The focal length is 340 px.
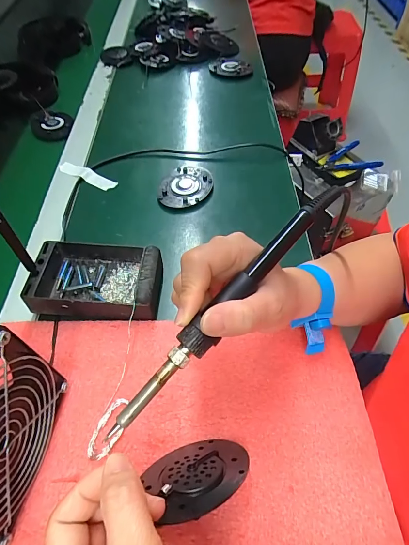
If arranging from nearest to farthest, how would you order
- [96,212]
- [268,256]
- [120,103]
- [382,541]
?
[268,256] < [382,541] < [96,212] < [120,103]

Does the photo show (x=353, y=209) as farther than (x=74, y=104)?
No

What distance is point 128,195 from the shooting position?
45.3cm

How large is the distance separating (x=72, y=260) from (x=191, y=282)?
0.232 m

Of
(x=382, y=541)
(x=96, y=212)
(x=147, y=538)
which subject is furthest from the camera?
(x=96, y=212)

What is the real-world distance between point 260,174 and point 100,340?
314mm

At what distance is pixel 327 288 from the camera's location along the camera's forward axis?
0.278 meters

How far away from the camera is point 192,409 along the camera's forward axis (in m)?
0.284

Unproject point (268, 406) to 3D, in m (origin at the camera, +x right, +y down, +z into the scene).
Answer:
(0.054, 0.114, 0.284)

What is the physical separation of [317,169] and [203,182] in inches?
11.24

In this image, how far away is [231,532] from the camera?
0.235m

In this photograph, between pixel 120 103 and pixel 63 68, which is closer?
pixel 120 103

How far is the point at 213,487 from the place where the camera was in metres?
0.212

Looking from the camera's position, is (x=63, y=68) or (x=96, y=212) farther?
(x=63, y=68)

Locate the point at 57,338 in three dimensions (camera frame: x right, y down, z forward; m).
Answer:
(-0.142, 0.064, 0.325)

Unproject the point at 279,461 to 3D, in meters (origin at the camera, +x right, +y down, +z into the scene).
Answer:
(0.059, 0.147, 0.261)

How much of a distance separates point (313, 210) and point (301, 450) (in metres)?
0.187

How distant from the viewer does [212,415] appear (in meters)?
0.281

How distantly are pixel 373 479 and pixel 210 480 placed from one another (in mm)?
131

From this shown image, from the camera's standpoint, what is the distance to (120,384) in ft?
0.976

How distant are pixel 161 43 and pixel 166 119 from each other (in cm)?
24.2

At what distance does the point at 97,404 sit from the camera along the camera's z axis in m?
0.288

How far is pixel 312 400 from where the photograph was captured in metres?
0.286
